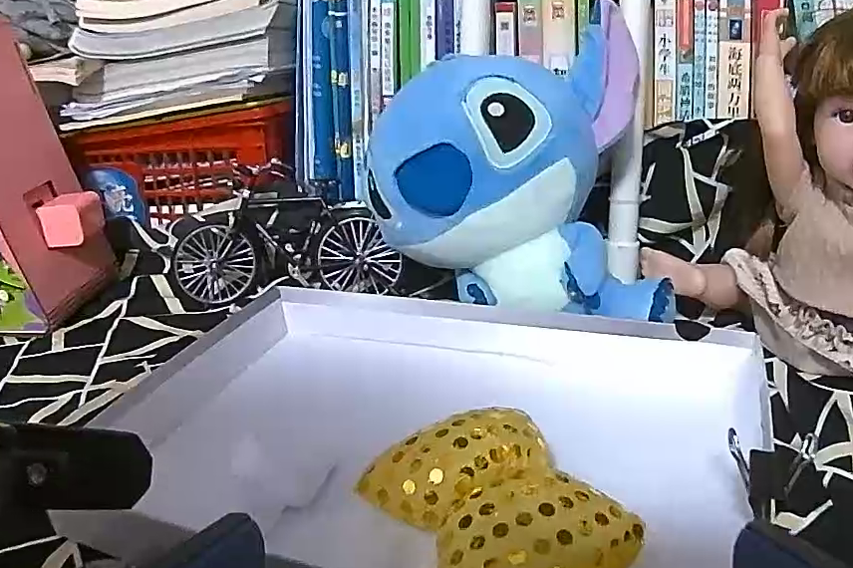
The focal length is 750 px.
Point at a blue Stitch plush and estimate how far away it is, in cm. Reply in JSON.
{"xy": [483, 150], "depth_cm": 39.6}
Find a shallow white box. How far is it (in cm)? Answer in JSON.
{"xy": [267, 421], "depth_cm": 38.2}
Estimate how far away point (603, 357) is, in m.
0.42
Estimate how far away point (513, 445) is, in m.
0.30
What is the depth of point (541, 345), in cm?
42.6
